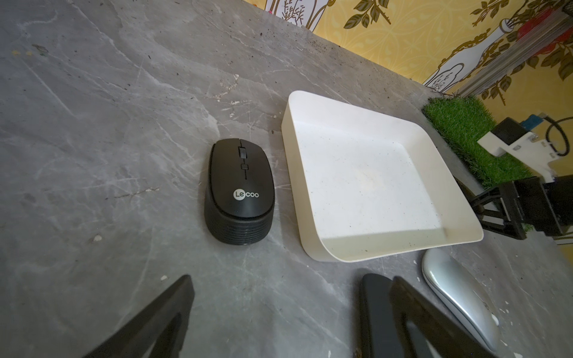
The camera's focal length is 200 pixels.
How far do you have to raise or lower the gripper, in its own frame, to point straight at the black mouse at (239, 195)? Give it in mm. Roughly is fine.
2 millimetres up
Work out how far left or right the white storage box at (380, 202) is from the claw. Give it in mm. Roughly is fine.
128 millimetres right
How far is it, along the gripper's heading, from the fingertips to the white storage box at (380, 202)? Give it in mm. Roughly is fine.
around 166 millimetres
Lateral offset direction of the black mouse at (239, 195) relative to the TCP: left or right?
left
Camera distance of the black mouse at (239, 195)? Give it in mm. Roughly is fine.
around 159 millimetres
